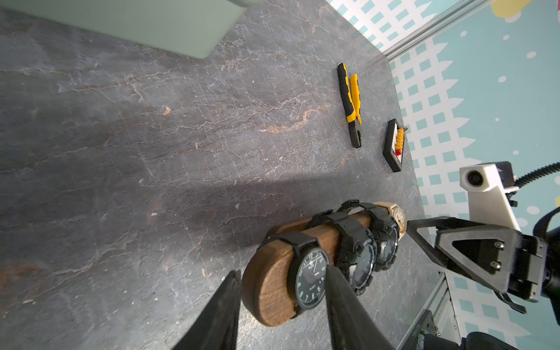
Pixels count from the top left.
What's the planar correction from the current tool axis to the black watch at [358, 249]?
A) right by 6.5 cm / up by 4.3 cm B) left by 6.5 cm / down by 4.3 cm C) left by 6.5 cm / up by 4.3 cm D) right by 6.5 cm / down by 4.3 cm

D

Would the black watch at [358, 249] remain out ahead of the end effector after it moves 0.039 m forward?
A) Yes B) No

A

